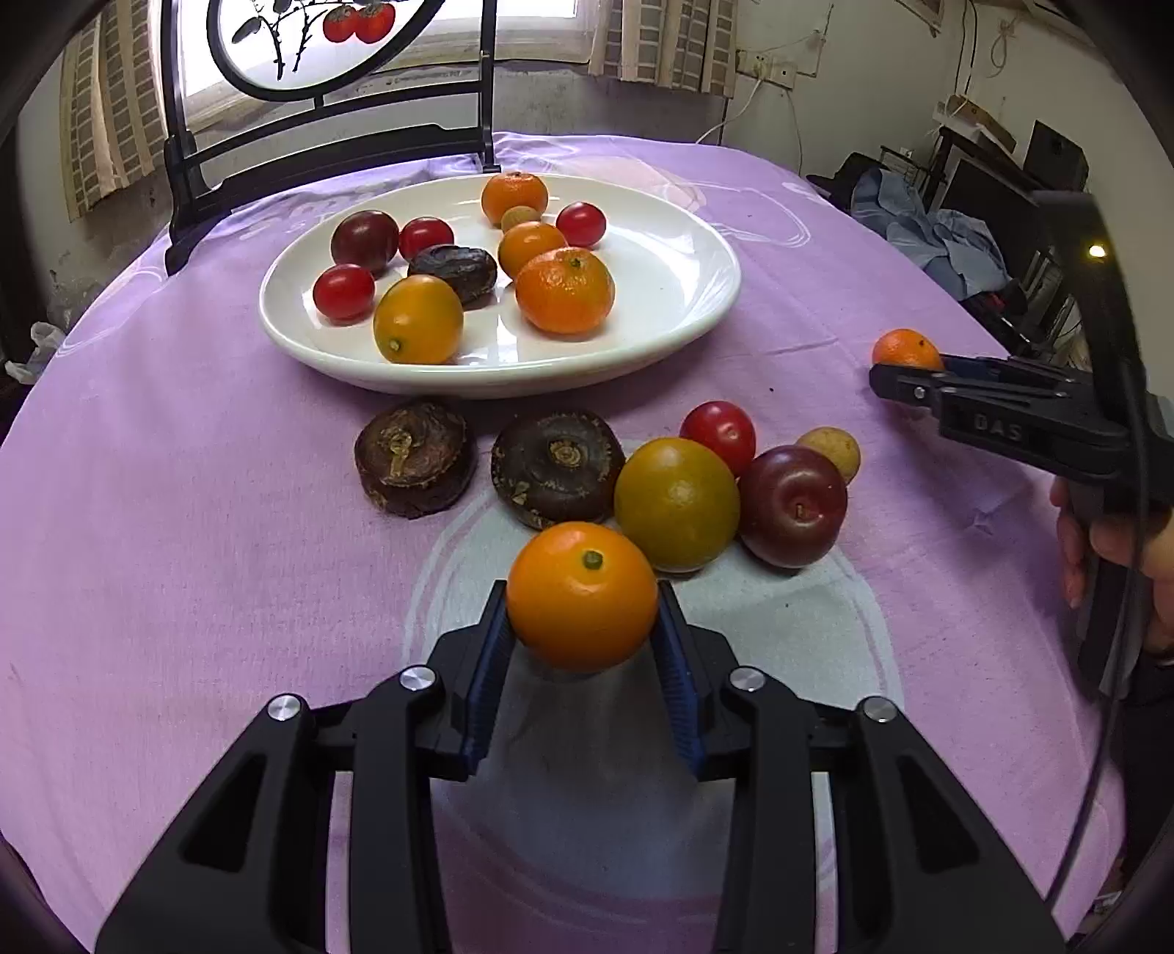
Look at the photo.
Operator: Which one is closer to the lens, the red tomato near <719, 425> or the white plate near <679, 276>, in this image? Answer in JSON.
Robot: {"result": "red tomato"}
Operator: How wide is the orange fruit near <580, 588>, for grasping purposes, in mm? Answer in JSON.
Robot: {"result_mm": 35}
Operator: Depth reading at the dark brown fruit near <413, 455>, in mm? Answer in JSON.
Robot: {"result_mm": 135}
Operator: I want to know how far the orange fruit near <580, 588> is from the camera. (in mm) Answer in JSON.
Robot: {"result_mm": 93}
